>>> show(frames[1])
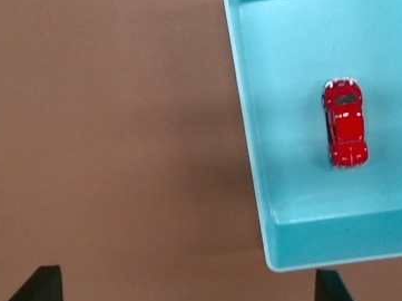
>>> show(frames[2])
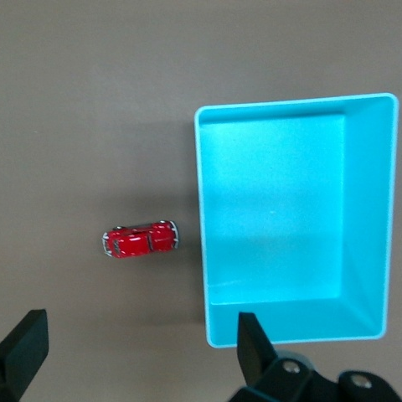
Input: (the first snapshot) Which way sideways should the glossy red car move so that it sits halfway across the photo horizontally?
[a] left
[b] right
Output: a
